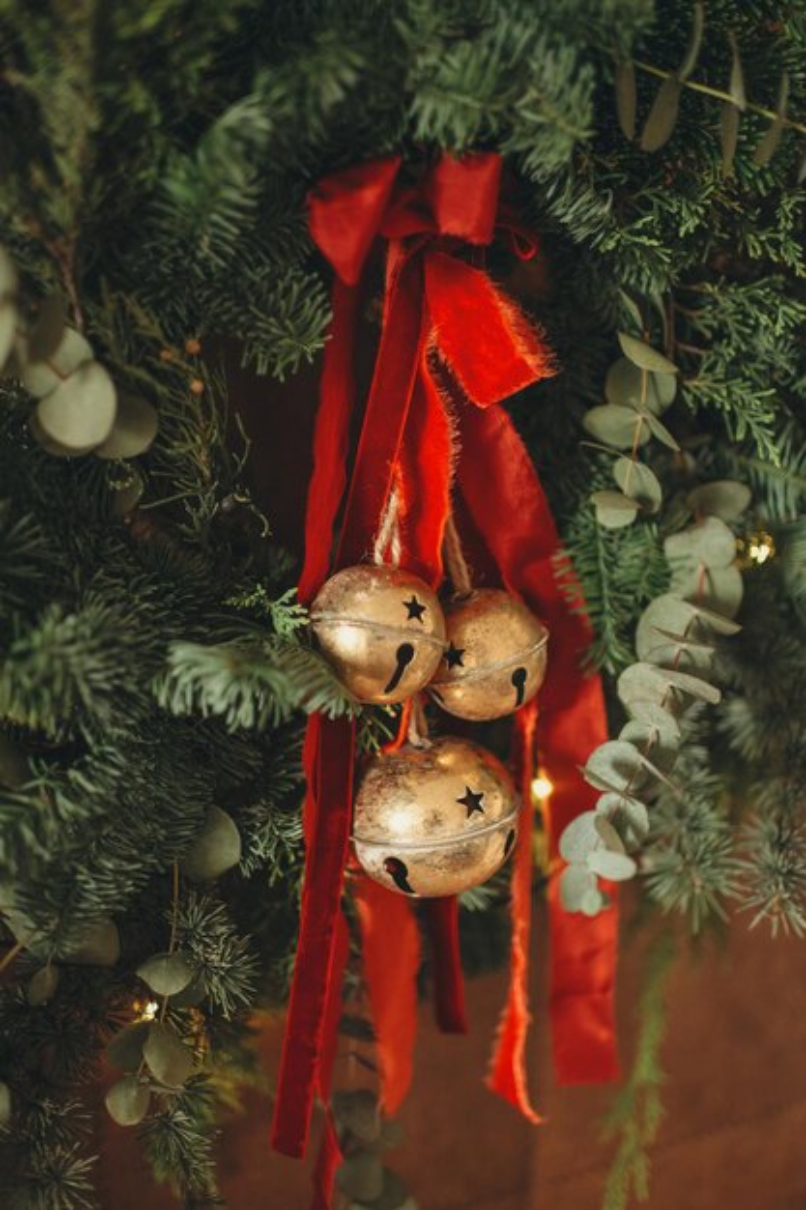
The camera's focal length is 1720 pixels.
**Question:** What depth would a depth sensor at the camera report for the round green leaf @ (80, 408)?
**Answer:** That's 25.6 inches.

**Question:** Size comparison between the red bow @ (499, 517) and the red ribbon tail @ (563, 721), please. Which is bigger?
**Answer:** I think the red bow.

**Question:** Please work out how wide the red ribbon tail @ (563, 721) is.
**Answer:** The red ribbon tail @ (563, 721): about 1.2 inches.

